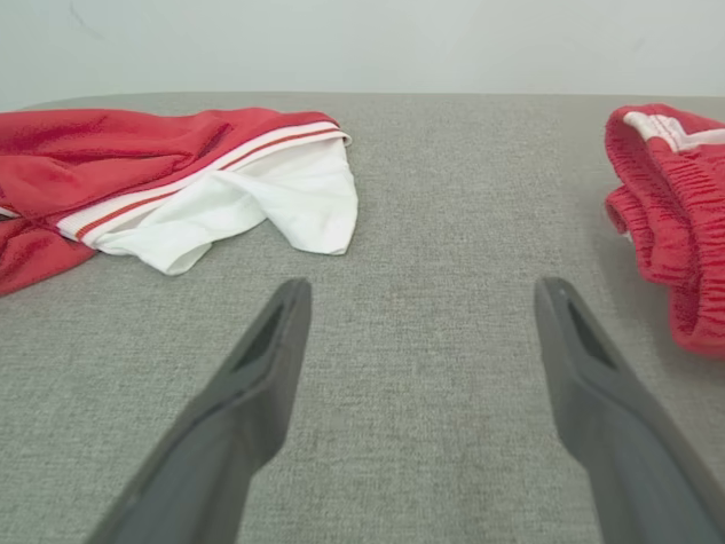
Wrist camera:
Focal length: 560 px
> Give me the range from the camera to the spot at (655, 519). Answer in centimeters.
Around 6.4cm.
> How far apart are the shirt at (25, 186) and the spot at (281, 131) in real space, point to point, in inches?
It's about 5.2in.
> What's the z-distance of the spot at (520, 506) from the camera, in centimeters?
That's 16.8cm.
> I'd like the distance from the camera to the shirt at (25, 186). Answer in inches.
Maybe 10.0in.
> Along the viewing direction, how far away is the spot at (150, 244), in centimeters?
I'd say 25.7cm.
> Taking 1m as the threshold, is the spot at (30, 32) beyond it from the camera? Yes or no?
No.
